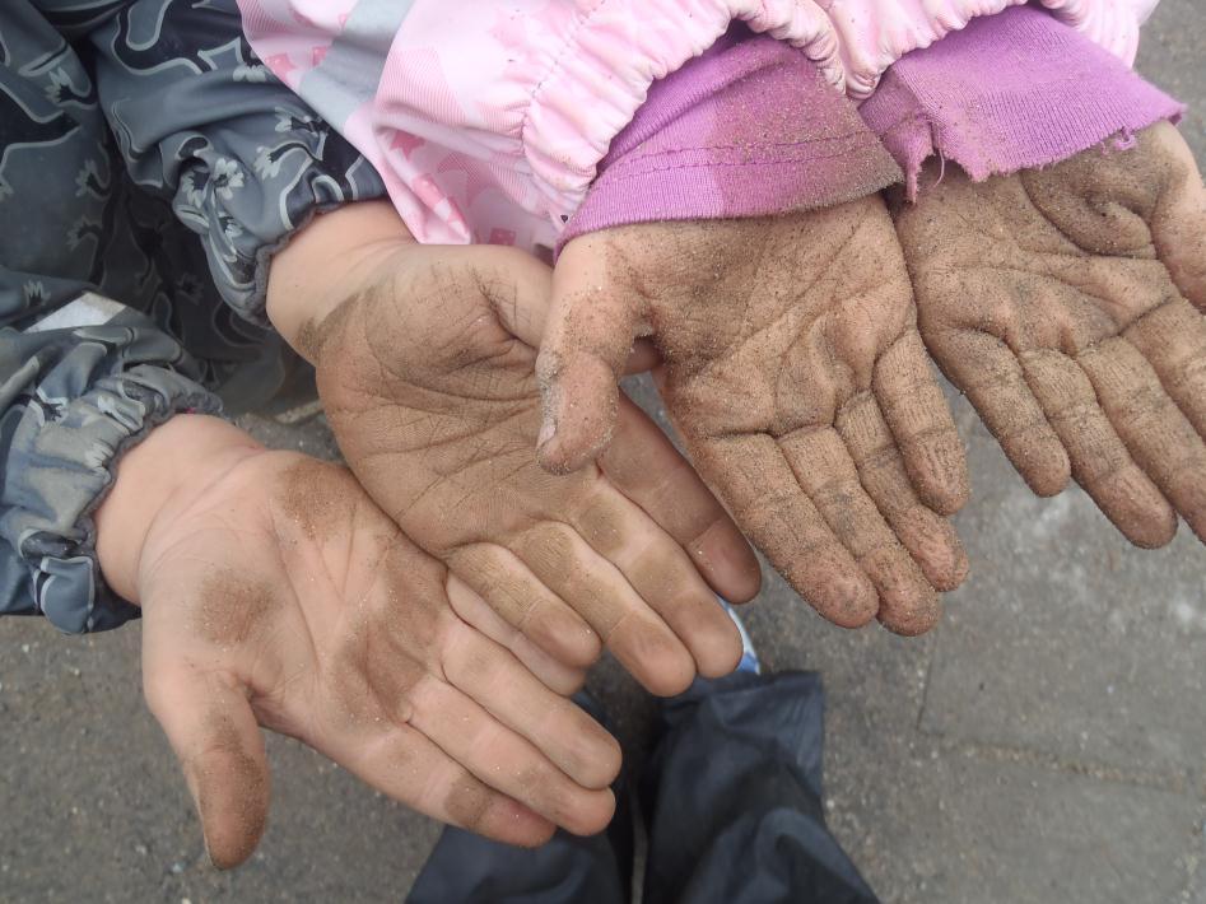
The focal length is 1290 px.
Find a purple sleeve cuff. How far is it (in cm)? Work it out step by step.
Position in the image: (735, 144)
Endpoints: (592, 185), (860, 119)
Apparent size = √((860 - 592)² + (185 - 119)²) = 276 px
True size ≈ 6.6 cm
Distance = focal length · true size / apparent size = 1290 · 6.6 / 276 = 30.8 cm
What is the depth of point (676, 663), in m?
0.341
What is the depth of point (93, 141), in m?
0.357
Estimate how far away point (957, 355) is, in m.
0.338
